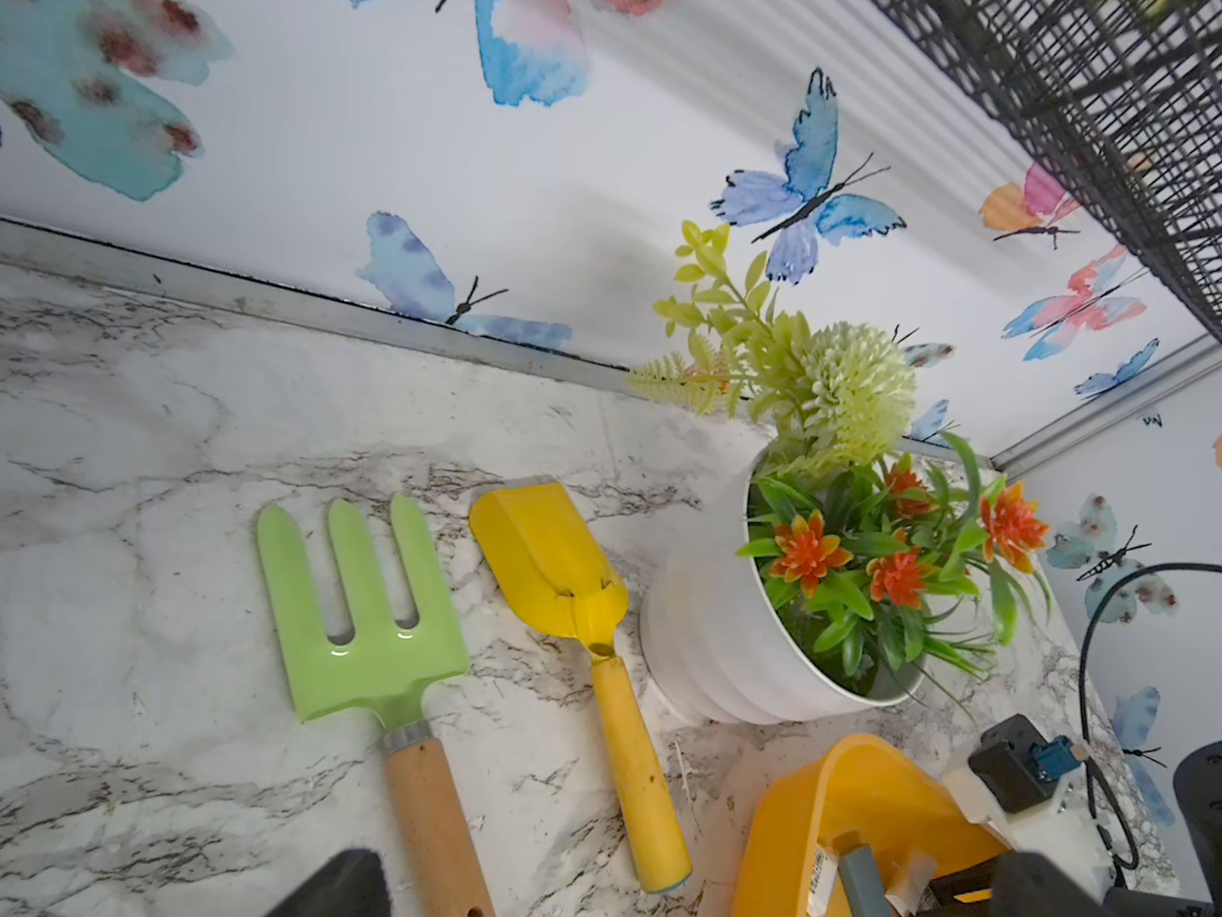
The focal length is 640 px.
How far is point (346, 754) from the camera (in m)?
0.26
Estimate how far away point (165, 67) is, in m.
0.25
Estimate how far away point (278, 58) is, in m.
0.26
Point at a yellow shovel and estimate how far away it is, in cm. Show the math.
Pixel: (566, 592)
Edge pixels: (514, 487), (687, 849)
Span in pixels = √((687 − 514)² + (849 − 487)²) = 401 px
True span ≈ 18.9 cm
Distance from the camera = focal length × true span ÷ span in pixels = 640 × 18.9 ÷ 401 = 30.2 cm
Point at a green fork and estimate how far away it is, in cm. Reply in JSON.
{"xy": [376, 672], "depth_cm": 26.8}
